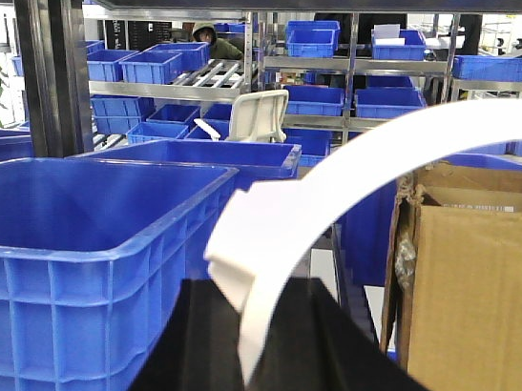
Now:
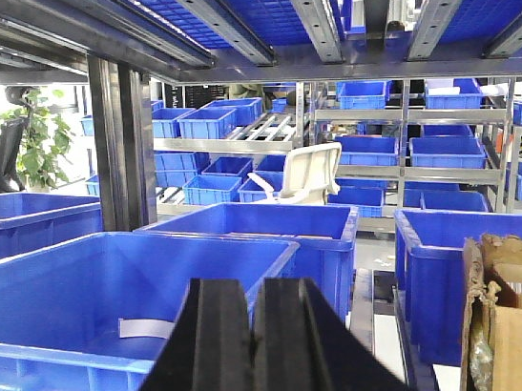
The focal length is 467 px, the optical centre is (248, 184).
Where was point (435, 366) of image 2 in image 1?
[366, 287]
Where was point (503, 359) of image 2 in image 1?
[425, 254]
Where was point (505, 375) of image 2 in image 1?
[426, 270]
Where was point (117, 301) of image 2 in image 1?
[49, 232]
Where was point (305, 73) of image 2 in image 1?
[251, 1]
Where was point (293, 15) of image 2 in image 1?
out of view
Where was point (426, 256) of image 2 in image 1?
hidden
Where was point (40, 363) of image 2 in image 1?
out of view
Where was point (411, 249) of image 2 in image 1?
hidden
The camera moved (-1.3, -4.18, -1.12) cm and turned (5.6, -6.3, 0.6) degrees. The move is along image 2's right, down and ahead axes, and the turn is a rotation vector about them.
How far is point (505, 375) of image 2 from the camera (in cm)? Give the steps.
In image 1: (426, 270)
Lens distortion: small
With the camera's turn undone = (426, 270) rotated by (-5.6, 6.3, -0.6) degrees = (494, 322)
Parallax in y = 322 - 375 = -53 px
Pixels from centre = 322 - 184 = 138 px
Depth = (focal length × move down - pixels from centre × move ahead) / parallax = (467 × (-4.18) - 138 × (-1.12)) / (-53) = (-1952.06 - (-154.56)) / (-53) = -1797.5 / (-53) = 33.9 cm
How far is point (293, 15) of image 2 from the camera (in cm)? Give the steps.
In image 1: out of view, so can't triangulate
Depth by eye ≈ 75.4 cm
